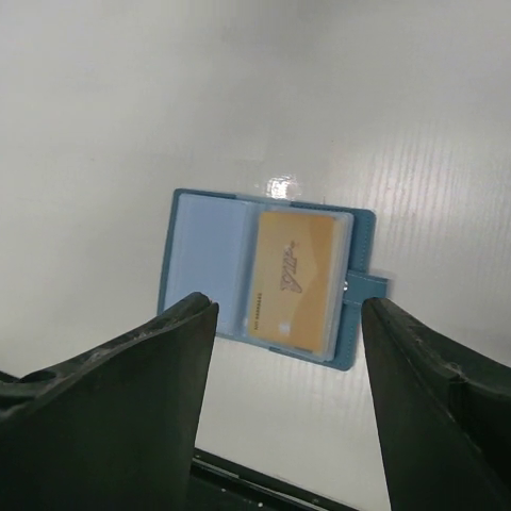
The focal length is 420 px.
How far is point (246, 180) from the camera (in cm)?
30.1
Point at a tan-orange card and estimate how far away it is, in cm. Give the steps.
Pixel: (293, 260)
Opposite edges: (284, 344), (300, 213)
Size in pixels = √((300 - 284)² + (344 - 213)²) = 132 px
Actual size ≈ 8.7 cm
Distance = focal length · actual size / size in pixels = 420 · 8.7 / 132 = 27.7 cm
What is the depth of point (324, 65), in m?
0.281
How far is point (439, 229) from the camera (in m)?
0.250
